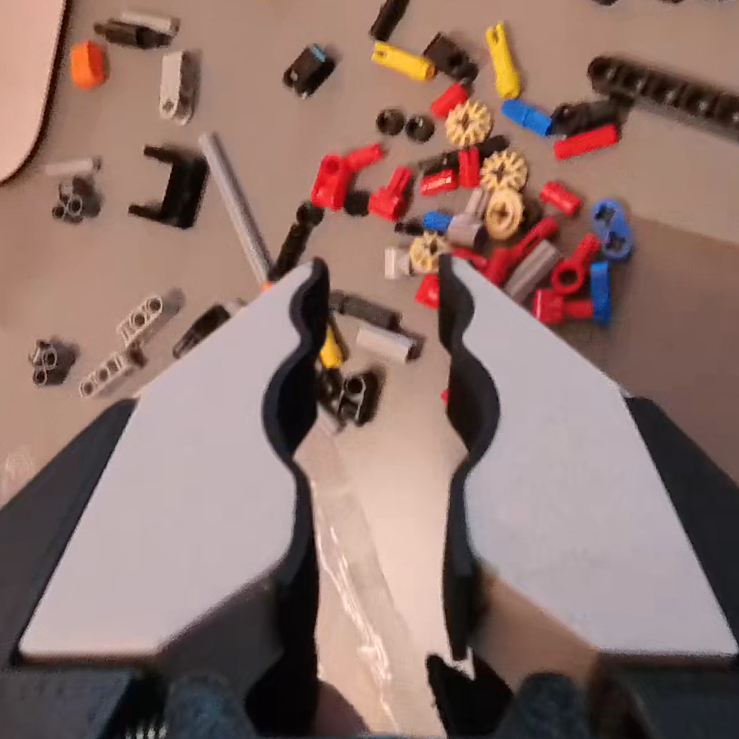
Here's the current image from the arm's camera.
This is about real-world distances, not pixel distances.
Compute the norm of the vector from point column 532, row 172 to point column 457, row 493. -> 0.119 m
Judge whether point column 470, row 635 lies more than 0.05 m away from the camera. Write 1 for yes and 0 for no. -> 1
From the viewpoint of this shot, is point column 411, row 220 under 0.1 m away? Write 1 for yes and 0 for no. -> 0
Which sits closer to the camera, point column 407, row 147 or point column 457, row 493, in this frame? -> point column 457, row 493
